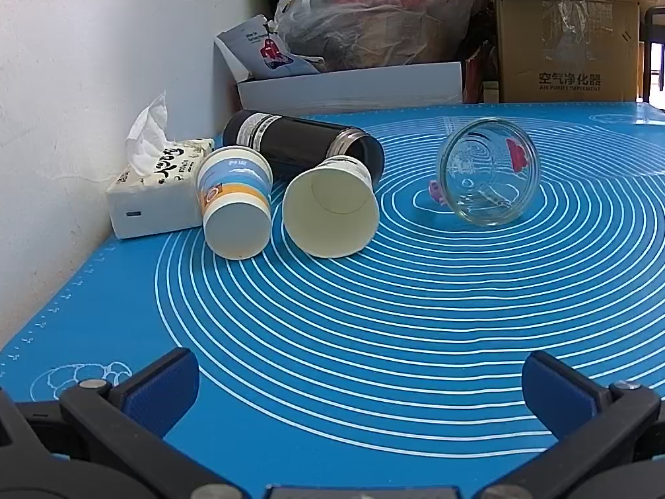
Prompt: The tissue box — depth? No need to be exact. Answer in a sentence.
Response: The tissue box appears at a camera distance of 413 millimeters.

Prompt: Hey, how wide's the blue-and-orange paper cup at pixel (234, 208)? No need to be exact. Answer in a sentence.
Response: To fit around the blue-and-orange paper cup at pixel (234, 208), the fingers should spread 55 millimeters.

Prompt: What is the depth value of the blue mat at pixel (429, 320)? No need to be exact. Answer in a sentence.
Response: The distance from the camera to the blue mat is 285 millimeters.

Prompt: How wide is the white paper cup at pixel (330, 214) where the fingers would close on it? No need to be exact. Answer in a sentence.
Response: The width across the white paper cup at pixel (330, 214) works out to 68 millimeters.

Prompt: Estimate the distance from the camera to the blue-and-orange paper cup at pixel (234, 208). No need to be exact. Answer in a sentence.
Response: The blue-and-orange paper cup at pixel (234, 208) sits 351 millimeters from the camera.

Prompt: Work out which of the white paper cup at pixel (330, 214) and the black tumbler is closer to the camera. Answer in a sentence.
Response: Comparing the white paper cup at pixel (330, 214) with the black tumbler, the nearer to the camera is the white paper cup.

